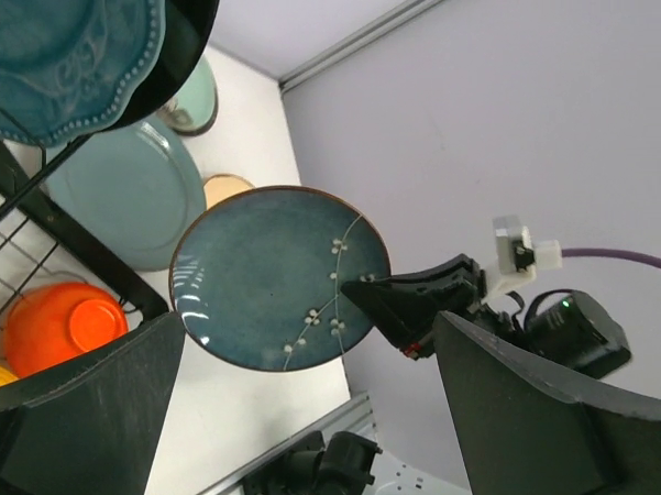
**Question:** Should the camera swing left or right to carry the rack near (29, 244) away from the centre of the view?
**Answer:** right

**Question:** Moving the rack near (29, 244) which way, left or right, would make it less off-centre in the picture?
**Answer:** right

